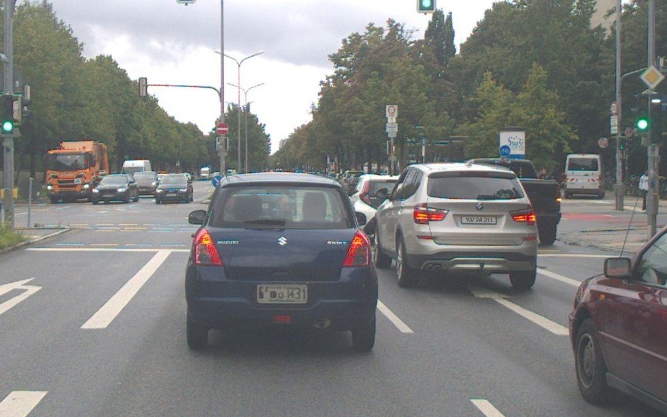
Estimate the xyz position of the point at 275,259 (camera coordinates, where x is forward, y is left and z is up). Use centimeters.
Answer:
(851, 47, -39)

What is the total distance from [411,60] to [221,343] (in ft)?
194

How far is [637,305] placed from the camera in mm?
6463

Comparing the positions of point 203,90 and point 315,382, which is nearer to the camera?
point 315,382

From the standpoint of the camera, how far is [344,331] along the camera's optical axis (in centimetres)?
909

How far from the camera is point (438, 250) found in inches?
532

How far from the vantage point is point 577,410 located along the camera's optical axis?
7.18m

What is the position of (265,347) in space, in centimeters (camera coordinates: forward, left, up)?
(870, 57, -110)

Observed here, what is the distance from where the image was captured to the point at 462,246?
1346cm

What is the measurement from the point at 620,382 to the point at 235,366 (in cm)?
299

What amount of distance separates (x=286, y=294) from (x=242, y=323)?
17.0 inches

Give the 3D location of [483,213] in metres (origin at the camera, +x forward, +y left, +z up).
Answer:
(13.68, -1.94, -0.07)

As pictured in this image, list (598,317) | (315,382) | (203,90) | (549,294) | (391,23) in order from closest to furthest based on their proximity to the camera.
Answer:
(598,317) → (315,382) → (549,294) → (203,90) → (391,23)

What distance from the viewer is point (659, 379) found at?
6.26 meters

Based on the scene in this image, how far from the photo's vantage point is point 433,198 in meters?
13.7

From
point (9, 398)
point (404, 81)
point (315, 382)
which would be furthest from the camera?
point (404, 81)

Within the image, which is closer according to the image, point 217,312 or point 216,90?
point 217,312

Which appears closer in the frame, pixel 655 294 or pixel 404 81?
pixel 655 294

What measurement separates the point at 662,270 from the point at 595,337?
1067 millimetres

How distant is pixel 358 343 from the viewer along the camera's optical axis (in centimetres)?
904

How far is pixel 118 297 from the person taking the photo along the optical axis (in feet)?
41.5

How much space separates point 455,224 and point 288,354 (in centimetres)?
523

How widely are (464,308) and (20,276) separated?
258 inches
